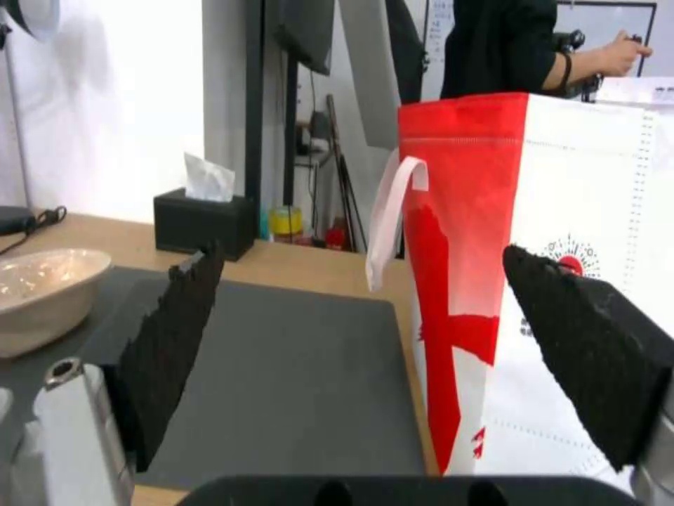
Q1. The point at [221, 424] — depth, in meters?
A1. 0.398m

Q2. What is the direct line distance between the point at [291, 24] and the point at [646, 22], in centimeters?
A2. 288.8cm

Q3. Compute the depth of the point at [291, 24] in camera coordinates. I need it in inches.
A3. 34.7in

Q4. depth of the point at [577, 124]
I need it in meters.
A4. 0.253m

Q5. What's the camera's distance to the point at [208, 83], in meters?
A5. 0.896m

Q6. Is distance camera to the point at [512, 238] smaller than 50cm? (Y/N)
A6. Y

